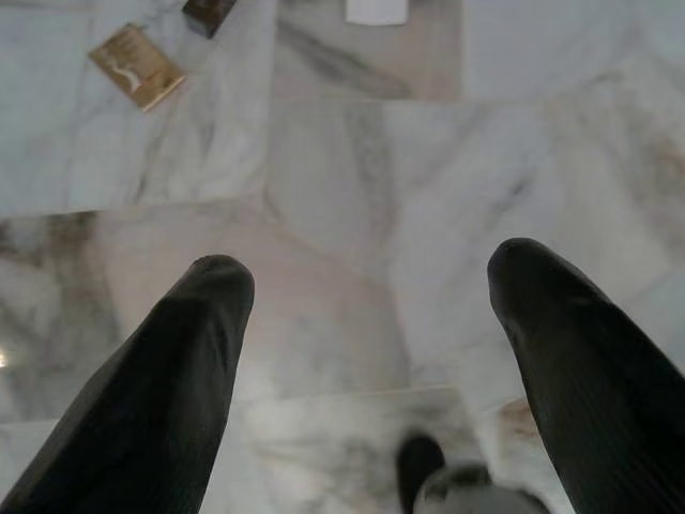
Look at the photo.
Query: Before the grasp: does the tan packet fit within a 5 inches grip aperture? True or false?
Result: True.
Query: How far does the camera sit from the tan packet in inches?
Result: 27.9 inches.
